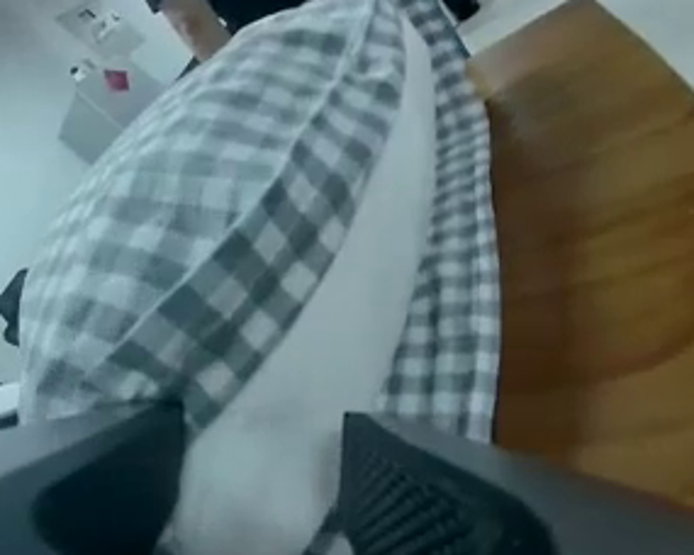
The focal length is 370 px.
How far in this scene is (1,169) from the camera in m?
1.56

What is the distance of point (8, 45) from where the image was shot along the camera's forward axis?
5.153 feet

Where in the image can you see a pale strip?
(320,317)

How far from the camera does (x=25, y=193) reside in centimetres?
165.3

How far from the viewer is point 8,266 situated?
1.57 meters

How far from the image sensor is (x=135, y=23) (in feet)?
7.21
